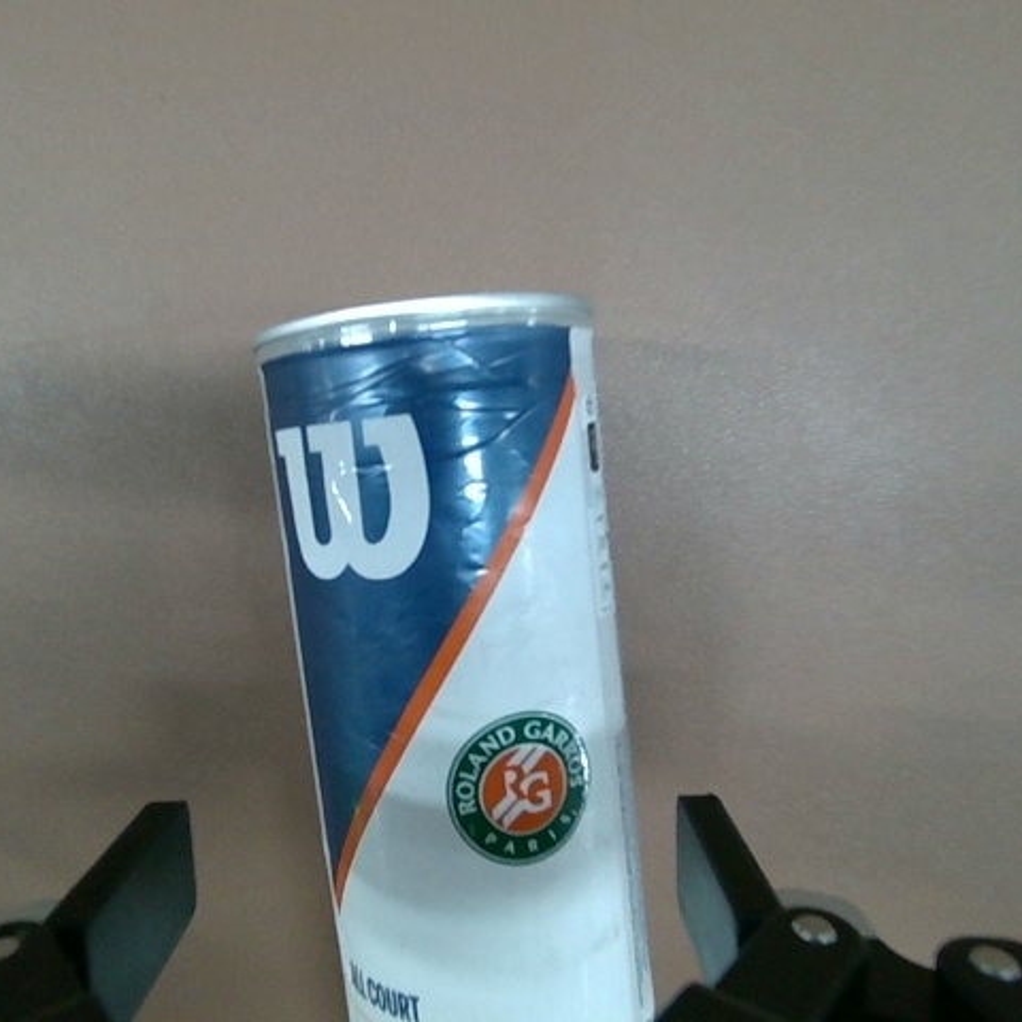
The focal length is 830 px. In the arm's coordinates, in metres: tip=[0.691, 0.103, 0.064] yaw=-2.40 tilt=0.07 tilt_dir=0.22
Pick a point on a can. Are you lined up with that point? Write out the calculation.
Can: at (435, 420)
Spot straight below the gripper: (436, 814)
Offset right in the picture ≈ 0.003 m
Offset up in the picture ≈ 0.077 m
Picture right, in the arm's axes = (cos(yaw), sin(yaw)) = (cos(-2.40), sin(-2.40)) = (-0.737, -0.675)
Picture up, in the arm's axes = (-sin(yaw), cos(yaw)) = (0.675, -0.737)
Move = offset right · picture right + offset up · picture up = 0.003 · (-0.737, -0.675) + 0.077 · (0.675, -0.737) = (0.050, -0.059) m
Goal = tip + move = (0.691, 0.103) + (0.050, -0.059) = (0.741, 0.044) m
Distance to move = √(0.050² + (-0.059)²) = 0.077 m
Lined up (within 0.02 m)? 0.077 ≥ 0.02, so no
